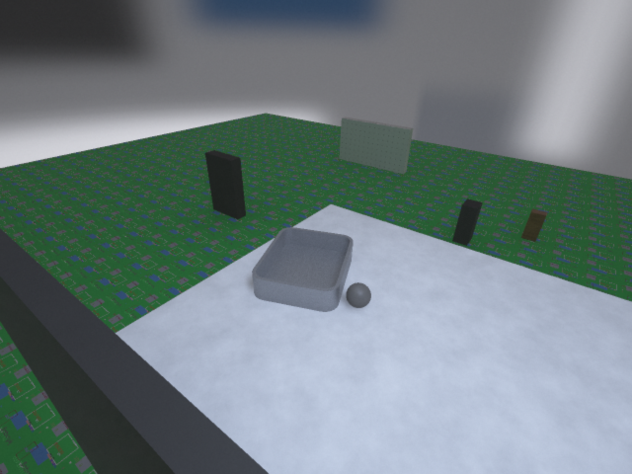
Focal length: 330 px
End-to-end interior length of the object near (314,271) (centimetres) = 23.1
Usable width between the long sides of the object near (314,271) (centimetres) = 18.9
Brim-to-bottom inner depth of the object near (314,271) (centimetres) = 5.1
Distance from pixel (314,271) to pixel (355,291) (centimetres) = 16.3
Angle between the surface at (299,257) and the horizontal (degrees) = 0
